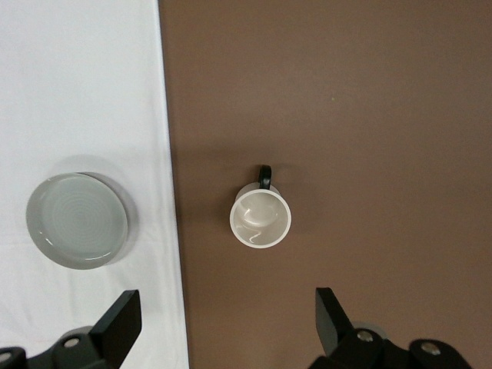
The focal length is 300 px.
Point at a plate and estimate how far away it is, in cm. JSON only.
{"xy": [75, 215], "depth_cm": 55.1}
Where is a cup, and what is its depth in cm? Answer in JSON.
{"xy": [260, 218], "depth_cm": 54.6}
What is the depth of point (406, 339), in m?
0.59
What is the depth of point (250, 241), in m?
0.50
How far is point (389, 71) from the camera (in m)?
0.49
